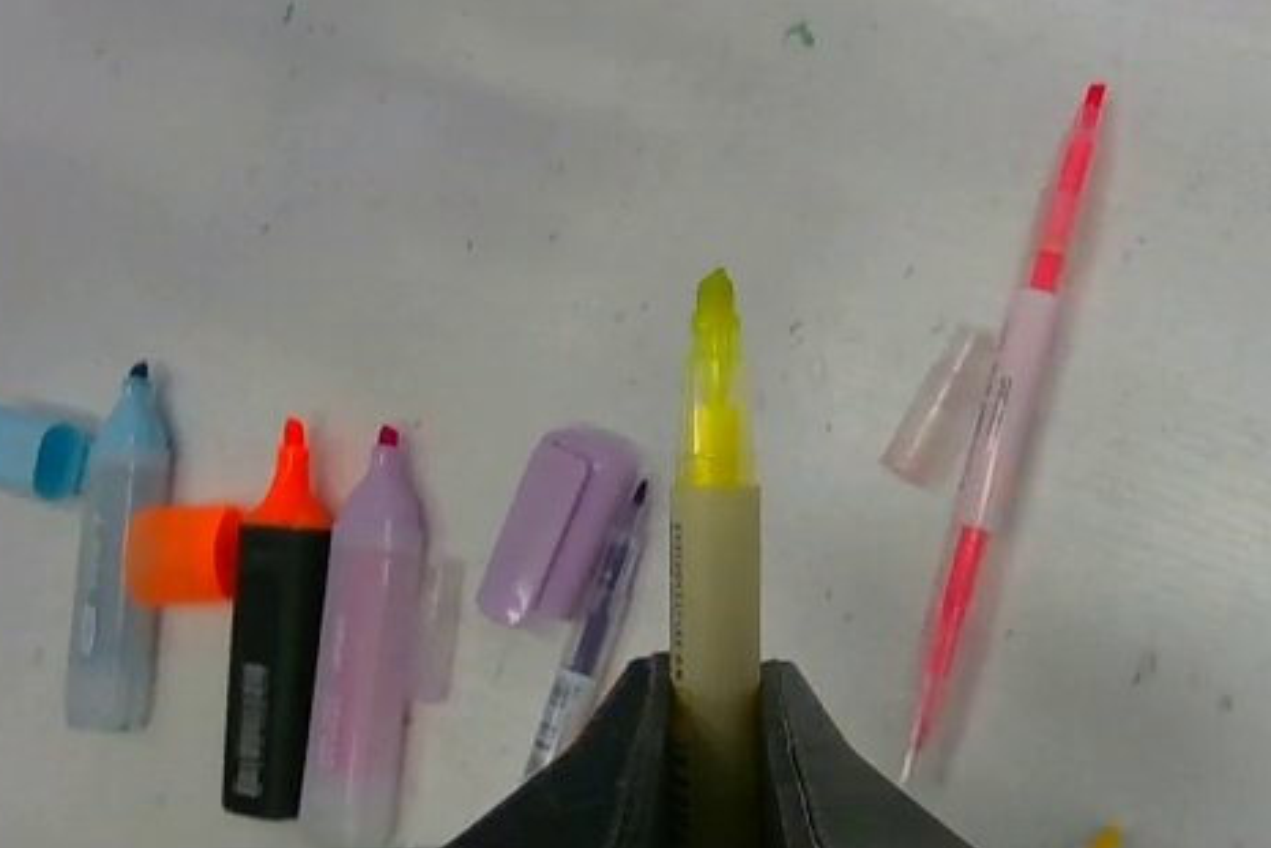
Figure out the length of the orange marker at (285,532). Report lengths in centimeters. 10.0
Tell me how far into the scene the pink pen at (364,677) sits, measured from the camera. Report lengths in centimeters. 25.5
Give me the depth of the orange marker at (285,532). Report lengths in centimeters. 26.5
